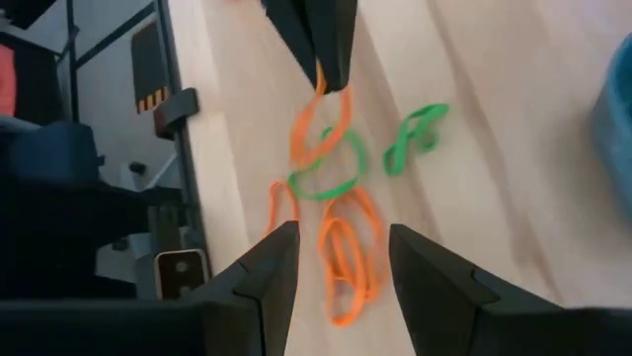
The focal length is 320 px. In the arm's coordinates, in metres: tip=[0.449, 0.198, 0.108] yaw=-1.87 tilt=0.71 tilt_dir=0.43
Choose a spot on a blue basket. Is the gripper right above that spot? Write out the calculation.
Blue basket: pixel (610, 122)
Going straight down, the gripper lands at: (417, 230)
Offset right in the image ≈ 0.087 m
Offset up in the image ≈ 0.043 m
Image right, in the arm's axes = (cos(yaw), sin(yaw)) = (cos(-1.87), sin(-1.87)) = (-0.295, -0.956)
Image up, in the arm's axes = (-sin(yaw), cos(yaw)) = (0.956, -0.295)
Move = offset right × image right + offset up × image up = 0.087 × (-0.295, -0.956) + 0.043 × (0.956, -0.295) = (0.015, -0.096) m
Goal = tip + move = (0.449, 0.198) + (0.015, -0.096) = (0.464, 0.102) m
Length of the move = √(0.015² + (-0.096)²) = 0.097 m
Lined up (within 0.02 m)? 0.097 ≥ 0.02, so no
